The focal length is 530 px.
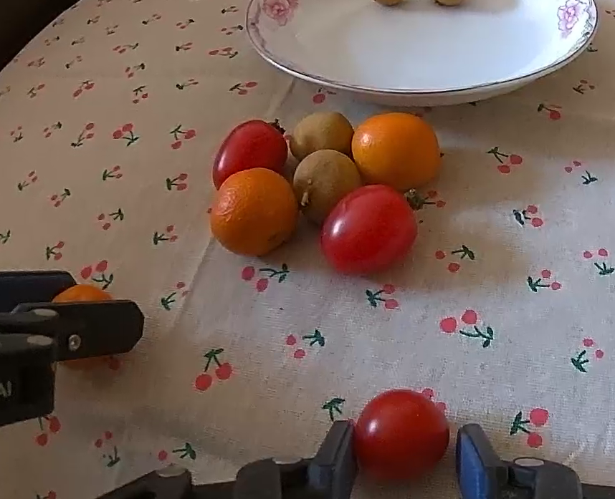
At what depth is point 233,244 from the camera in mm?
205

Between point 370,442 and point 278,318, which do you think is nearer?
point 370,442

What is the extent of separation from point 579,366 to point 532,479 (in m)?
0.09

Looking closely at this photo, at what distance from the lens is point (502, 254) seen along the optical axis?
0.20 metres

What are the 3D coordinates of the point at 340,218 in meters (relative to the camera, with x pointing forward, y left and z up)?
(0.193, -0.012, 0.011)

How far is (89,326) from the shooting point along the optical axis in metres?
0.17

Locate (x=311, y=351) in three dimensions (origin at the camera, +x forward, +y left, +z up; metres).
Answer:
(0.190, -0.001, -0.036)

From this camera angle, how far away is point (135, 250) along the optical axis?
0.23 meters

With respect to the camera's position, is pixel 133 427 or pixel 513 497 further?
pixel 133 427

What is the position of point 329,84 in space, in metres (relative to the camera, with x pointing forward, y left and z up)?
(0.221, -0.007, 0.071)

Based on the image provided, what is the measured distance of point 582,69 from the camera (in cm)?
25.2

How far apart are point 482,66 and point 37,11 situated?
0.40 m

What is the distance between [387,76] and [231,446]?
0.622 feet

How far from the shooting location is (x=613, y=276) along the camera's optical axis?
0.596 ft

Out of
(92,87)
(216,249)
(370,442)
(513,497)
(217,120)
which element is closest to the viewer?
(513,497)

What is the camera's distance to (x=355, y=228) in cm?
19.0

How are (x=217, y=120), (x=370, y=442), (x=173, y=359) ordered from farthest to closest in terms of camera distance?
1. (x=217, y=120)
2. (x=173, y=359)
3. (x=370, y=442)

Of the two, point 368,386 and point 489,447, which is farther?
point 368,386

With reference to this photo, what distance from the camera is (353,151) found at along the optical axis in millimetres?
216

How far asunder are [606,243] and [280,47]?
0.18m

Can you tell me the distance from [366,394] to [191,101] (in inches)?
7.54

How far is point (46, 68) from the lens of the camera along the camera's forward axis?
34.5 cm

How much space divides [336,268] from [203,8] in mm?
255
